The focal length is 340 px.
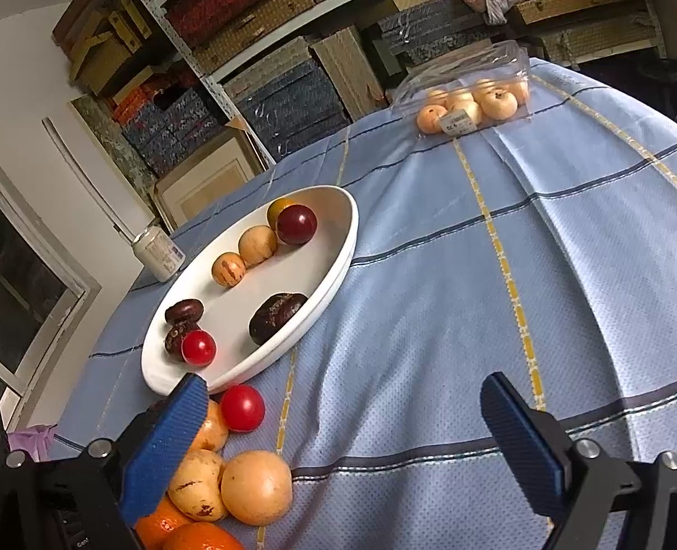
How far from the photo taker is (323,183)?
1.486 ft

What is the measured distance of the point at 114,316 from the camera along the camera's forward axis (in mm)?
555

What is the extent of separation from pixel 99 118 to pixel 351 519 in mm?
1934

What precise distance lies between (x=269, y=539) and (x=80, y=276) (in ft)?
5.094

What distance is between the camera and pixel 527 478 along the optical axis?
0.220 feet

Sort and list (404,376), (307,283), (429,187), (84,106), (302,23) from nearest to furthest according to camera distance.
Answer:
(404,376) → (307,283) → (429,187) → (302,23) → (84,106)

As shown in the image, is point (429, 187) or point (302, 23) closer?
point (429, 187)

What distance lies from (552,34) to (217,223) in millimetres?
1242

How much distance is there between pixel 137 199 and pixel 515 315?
1780mm

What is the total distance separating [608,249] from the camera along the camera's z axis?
156 mm

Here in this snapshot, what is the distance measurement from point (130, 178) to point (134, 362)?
1.472 m

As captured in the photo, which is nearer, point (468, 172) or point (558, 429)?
point (558, 429)

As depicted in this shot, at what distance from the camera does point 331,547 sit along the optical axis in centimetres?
12.5

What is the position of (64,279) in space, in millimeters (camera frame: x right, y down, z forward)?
(-1214, 12, 1164)

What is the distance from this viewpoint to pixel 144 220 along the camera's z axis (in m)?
1.521

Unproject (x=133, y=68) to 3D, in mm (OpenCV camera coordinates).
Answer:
(-1035, -1045, 1272)

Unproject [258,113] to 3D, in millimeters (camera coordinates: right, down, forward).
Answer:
(-335, -674, 1294)

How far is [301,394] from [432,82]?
38.9 centimetres

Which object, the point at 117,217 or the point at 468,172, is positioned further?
the point at 117,217

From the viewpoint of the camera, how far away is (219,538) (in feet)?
0.416

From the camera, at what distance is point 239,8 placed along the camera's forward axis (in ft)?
3.019

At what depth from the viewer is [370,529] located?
0.415 ft

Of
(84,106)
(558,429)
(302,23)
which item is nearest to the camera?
(558,429)
